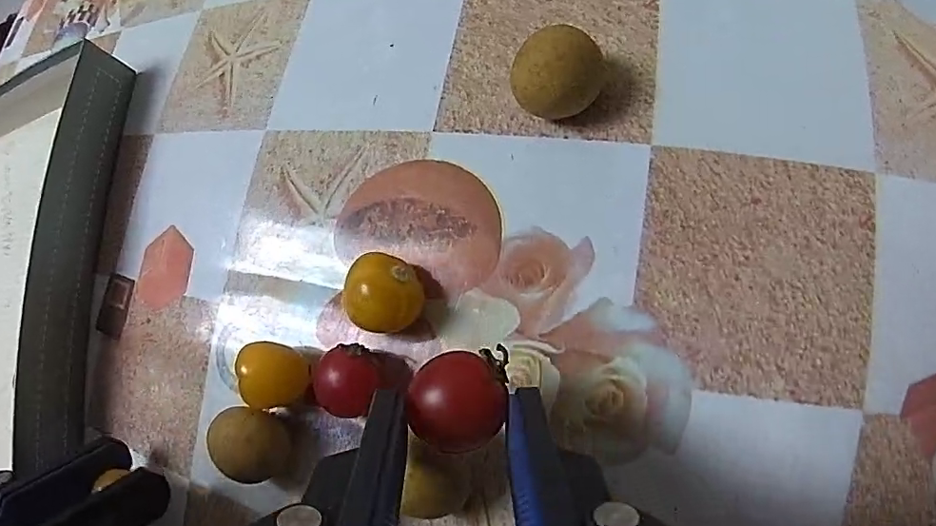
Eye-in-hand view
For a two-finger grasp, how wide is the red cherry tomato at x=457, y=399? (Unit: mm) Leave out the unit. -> 21
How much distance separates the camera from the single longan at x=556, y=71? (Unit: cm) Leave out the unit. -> 14.6
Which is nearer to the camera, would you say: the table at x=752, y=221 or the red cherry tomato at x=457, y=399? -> red cherry tomato
